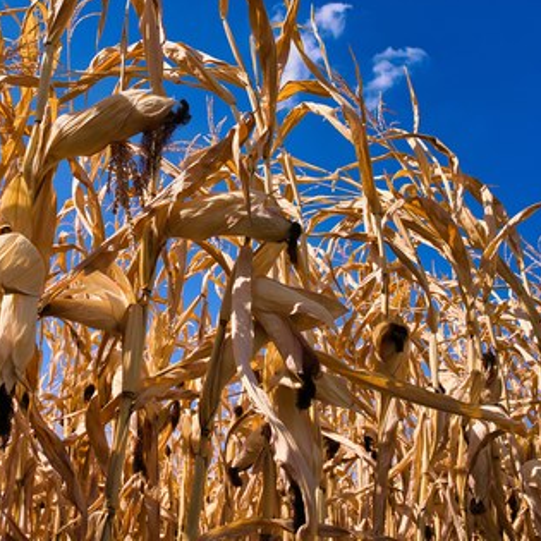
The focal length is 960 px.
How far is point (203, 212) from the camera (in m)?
1.65
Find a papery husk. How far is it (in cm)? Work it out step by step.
Position in the image: (107, 124)
Opposite edges: (47, 146), (172, 98)
Apparent size = sqrt((172 - 47)^2 + (146 - 98)^2) = 134 px
Real size: about 21.0 cm
Depth = focal length * real size / apparent size = 960 * 21.0 / 134 = 150.4 cm
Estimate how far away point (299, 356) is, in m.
1.59
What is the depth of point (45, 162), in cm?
151.2
